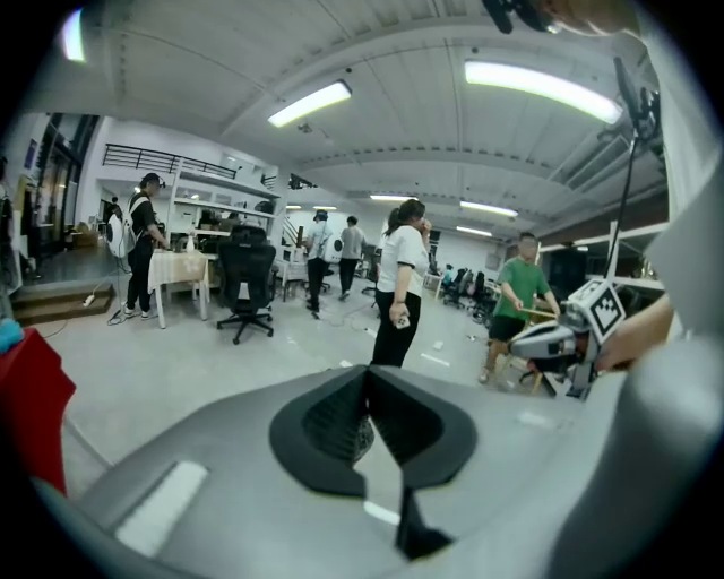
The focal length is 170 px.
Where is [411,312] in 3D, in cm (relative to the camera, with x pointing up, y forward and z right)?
(-18.6, 108.8, 31.5)

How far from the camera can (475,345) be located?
7.843 feet

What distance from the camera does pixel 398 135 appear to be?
2056 millimetres

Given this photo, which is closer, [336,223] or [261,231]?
[261,231]

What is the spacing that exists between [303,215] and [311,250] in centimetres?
401.4

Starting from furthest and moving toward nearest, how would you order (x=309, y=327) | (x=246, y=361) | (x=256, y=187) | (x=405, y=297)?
(x=256, y=187) > (x=309, y=327) > (x=246, y=361) > (x=405, y=297)

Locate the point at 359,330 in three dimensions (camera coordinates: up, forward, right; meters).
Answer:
(-0.643, 2.302, -0.057)

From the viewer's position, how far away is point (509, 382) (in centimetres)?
149.6

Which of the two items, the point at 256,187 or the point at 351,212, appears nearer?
the point at 256,187

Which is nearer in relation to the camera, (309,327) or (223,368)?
(223,368)

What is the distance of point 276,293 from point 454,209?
198.90 inches

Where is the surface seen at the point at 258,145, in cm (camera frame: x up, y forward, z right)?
(273.4, 246.2, -205.3)

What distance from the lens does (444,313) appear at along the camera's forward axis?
3735 mm

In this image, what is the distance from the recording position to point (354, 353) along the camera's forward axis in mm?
1777

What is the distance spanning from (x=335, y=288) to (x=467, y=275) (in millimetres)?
3681

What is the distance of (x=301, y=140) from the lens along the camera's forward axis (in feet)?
8.095

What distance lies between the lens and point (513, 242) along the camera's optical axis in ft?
14.015

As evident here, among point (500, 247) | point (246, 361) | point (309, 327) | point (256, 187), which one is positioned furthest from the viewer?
point (500, 247)

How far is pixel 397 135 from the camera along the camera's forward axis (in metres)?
2.059

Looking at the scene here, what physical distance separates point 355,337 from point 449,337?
1.589 metres

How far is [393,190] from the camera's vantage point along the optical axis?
447.7 centimetres

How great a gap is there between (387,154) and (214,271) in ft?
11.601

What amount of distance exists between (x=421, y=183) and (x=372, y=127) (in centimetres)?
212.9
